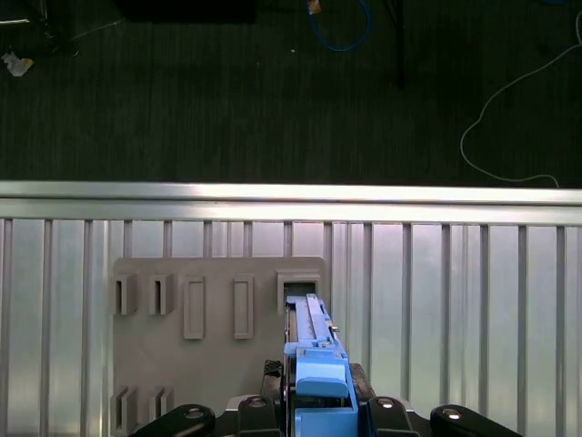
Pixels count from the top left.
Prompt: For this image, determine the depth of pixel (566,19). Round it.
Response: 124 centimeters.

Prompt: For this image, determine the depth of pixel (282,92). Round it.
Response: 118 centimeters.

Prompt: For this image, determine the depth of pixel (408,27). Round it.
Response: 121 centimeters.

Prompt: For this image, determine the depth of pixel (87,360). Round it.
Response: 35 centimeters.

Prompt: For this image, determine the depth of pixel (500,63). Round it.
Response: 122 centimeters.

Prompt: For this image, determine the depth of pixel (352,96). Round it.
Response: 119 centimeters.

